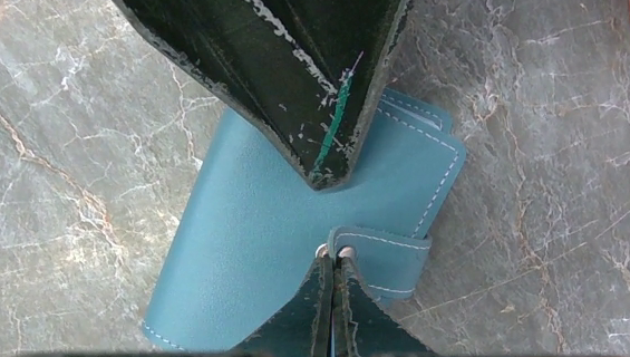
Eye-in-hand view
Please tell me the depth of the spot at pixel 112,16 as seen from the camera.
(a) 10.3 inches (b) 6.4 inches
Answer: b
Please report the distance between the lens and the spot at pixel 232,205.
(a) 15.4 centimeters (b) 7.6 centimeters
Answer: a
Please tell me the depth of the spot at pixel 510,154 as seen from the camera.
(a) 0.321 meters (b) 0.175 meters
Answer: b
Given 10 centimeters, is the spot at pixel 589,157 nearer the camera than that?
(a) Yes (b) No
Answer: b
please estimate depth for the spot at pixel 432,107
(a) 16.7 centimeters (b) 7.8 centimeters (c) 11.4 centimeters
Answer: a
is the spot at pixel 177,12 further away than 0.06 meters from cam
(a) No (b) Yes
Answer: b
